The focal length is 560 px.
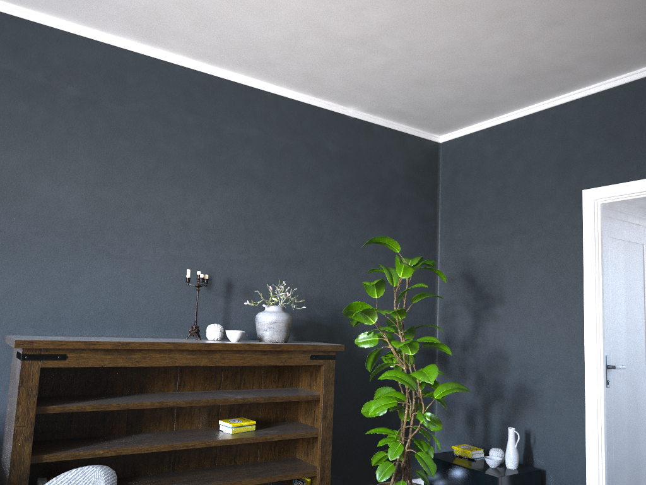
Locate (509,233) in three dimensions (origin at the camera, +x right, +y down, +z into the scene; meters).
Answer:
(1.43, -0.13, 4.30)

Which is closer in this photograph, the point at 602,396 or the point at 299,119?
the point at 602,396

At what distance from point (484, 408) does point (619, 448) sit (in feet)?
3.06

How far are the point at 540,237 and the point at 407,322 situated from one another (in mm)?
1254

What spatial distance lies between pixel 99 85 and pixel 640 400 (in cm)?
420

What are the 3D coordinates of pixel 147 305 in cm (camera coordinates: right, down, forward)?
(-108, 34, 344)

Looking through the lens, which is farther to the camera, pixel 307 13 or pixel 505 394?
pixel 505 394

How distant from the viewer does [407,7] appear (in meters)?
2.99

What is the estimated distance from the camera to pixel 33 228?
10.2 feet

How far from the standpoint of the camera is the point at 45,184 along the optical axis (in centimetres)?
317

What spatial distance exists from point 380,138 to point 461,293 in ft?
4.75

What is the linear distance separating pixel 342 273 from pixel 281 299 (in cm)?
58

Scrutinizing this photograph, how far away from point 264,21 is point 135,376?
2.20 metres

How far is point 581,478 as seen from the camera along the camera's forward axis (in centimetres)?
363

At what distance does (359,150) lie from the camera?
14.7ft

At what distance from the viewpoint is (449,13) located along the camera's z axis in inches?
119

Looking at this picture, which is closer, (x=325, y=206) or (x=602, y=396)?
(x=602, y=396)

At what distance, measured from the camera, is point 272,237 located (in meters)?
3.98

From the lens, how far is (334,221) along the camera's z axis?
4.29 meters

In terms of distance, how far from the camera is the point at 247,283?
3.84 m

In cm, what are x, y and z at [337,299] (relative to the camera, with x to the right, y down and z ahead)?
(11, 36, 425)

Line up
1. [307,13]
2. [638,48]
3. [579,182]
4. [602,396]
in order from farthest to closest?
[579,182] > [602,396] > [638,48] > [307,13]

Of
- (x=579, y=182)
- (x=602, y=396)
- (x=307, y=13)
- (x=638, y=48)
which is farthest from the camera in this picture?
(x=579, y=182)
